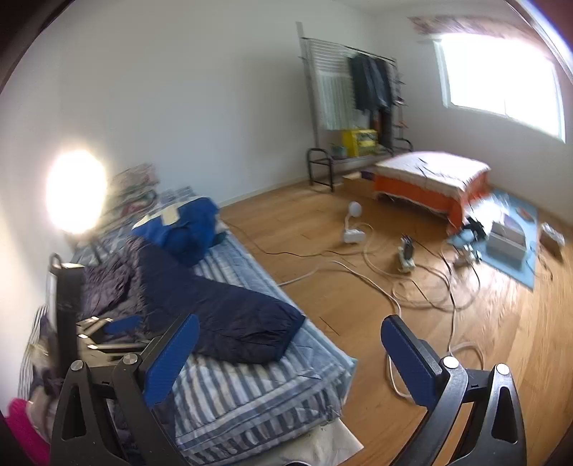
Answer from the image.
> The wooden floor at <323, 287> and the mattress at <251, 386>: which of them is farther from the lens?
The wooden floor
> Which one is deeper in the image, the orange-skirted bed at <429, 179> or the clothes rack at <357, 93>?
The clothes rack
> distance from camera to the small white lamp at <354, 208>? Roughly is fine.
About 1356mm
